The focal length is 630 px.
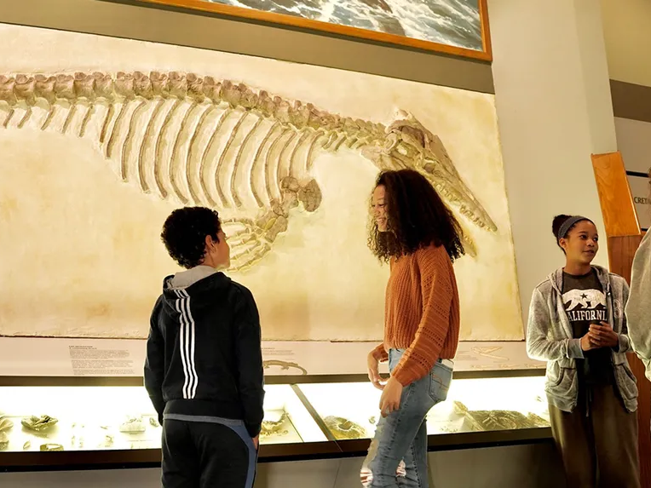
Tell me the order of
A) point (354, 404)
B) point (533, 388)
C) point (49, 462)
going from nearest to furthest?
point (49, 462)
point (354, 404)
point (533, 388)

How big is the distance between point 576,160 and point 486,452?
250cm

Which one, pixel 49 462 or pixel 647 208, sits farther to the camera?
pixel 647 208

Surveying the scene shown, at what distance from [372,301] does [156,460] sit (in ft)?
6.80

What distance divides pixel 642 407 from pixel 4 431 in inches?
146

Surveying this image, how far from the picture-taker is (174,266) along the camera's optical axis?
13.0 feet

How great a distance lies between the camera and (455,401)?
3991 mm

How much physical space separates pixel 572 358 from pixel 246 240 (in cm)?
207

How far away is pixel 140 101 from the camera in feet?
13.4

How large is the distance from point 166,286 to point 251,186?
6.53 ft

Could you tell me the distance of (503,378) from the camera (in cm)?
445

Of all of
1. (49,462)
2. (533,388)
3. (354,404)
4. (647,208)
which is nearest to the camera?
(49,462)

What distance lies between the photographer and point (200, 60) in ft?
14.3

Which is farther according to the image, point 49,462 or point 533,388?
point 533,388

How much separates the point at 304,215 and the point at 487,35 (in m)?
2.59

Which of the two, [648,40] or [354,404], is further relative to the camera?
[648,40]

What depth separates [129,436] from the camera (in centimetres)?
302

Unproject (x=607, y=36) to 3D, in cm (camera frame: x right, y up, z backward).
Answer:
(273, 202, -622)

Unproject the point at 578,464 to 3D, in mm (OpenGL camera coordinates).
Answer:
(1288, -1124, -3249)

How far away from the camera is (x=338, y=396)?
380cm

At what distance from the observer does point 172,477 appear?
2.13 metres

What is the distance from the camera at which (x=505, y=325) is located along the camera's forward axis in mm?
4877

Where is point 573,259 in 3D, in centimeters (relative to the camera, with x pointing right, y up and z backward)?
(135, -8, -346)
